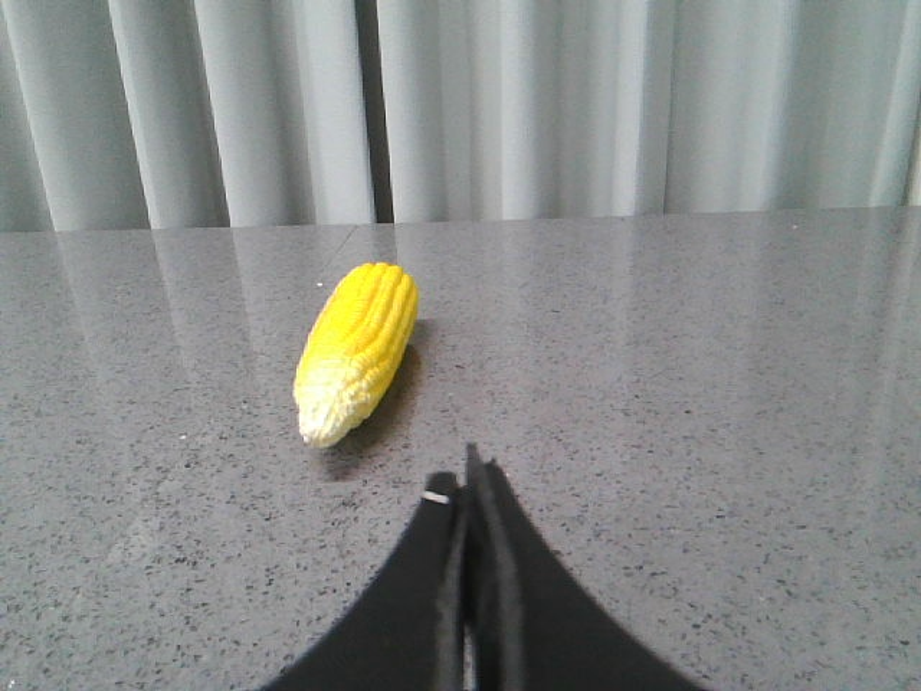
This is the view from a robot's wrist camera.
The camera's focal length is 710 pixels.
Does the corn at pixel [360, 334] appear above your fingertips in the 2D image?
yes
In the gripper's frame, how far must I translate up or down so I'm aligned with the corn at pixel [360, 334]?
down: 51mm
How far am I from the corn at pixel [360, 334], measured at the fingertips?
231mm
